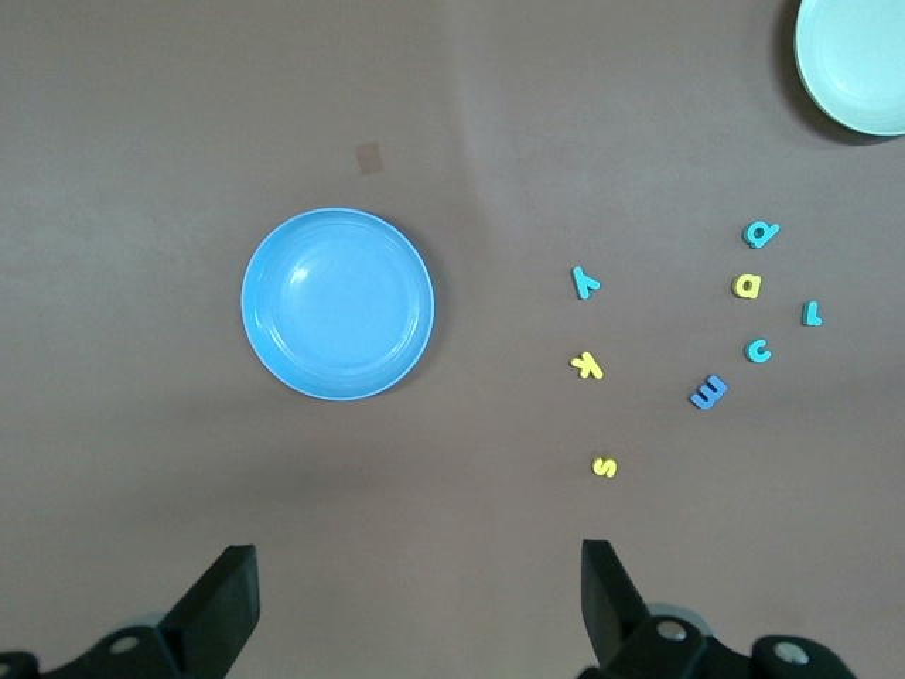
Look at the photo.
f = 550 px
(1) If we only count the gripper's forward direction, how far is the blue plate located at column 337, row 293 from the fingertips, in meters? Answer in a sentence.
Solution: The axial distance from the jaws to the blue plate located at column 337, row 293 is 0.422 meters.
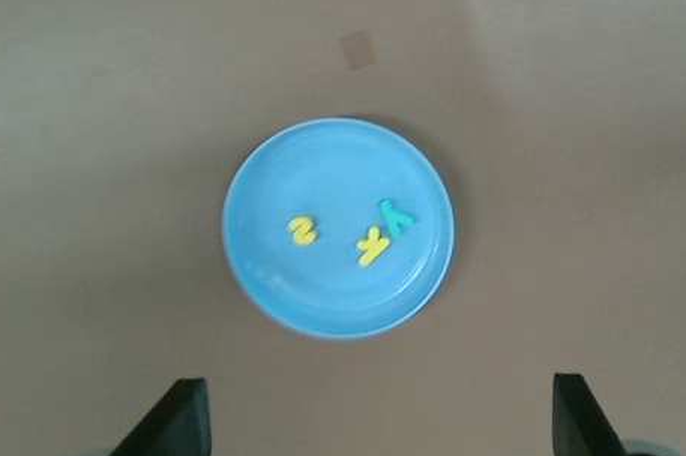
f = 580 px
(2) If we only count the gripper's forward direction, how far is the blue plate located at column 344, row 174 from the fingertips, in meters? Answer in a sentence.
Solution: The axial distance from the jaws to the blue plate located at column 344, row 174 is 0.349 meters.
